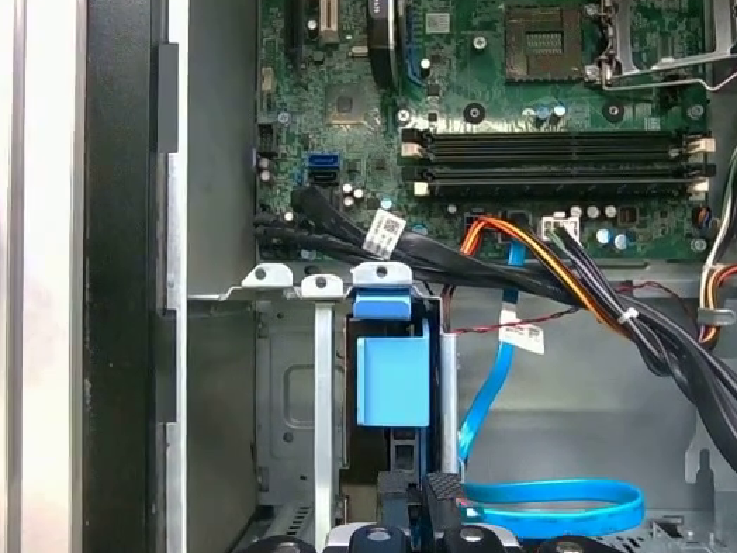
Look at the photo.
Query: How far do you reckon pixel x=366, y=93 is from pixel x=516, y=476, in cm?
Result: 22.9
Query: How far do you reckon pixel x=592, y=223 is from pixel x=681, y=422, in cm?
Result: 12.4
Query: How far do you reckon pixel x=16, y=0 is from pixel x=685, y=324, in cm?
Result: 43.9
Query: How far is pixel x=516, y=476 from where the picture was taken, in cm?
Result: 31.0
Query: Could you estimate how far pixel x=681, y=422 is from the camera, in cm?
Result: 30.5
Query: Is pixel x=418, y=542 or is pixel x=685, y=324 the farther one from the camera?
Result: pixel x=685, y=324
